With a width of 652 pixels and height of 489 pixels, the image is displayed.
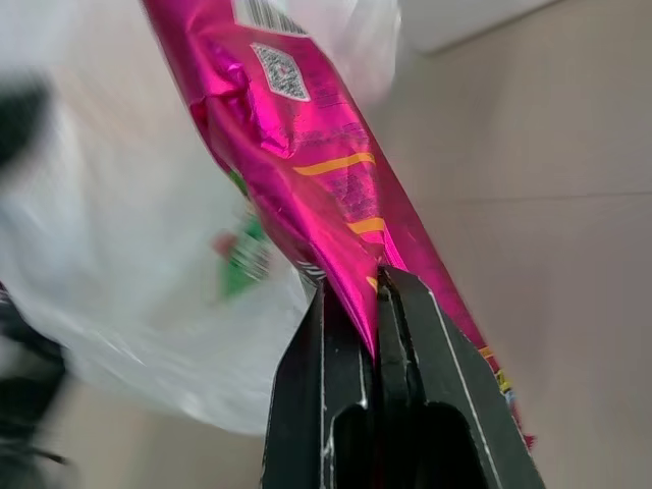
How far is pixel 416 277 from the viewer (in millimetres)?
82

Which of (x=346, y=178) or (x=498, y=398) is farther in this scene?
(x=346, y=178)

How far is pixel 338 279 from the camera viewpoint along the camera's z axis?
69mm

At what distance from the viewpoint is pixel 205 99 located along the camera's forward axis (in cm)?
8.6

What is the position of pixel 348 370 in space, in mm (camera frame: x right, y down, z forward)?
(4, 19, 61)

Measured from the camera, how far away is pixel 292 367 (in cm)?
6.2

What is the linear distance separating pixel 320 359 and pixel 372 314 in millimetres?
13

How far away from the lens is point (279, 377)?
0.062 meters

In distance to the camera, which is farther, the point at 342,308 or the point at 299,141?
the point at 299,141

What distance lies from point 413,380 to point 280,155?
0.054m

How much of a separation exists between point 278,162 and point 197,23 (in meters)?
0.039

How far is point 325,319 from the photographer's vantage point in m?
0.068

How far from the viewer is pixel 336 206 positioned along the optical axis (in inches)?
3.50

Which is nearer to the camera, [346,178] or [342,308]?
[342,308]

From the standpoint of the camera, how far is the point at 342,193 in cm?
9.5

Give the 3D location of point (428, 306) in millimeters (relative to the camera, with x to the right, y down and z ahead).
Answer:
(19, 11, 72)

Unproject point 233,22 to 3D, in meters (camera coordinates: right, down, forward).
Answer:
(-0.022, -0.057, 0.103)

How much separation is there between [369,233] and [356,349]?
0.033 metres

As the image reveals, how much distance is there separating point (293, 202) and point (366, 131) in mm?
52

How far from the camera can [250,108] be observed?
8.9cm
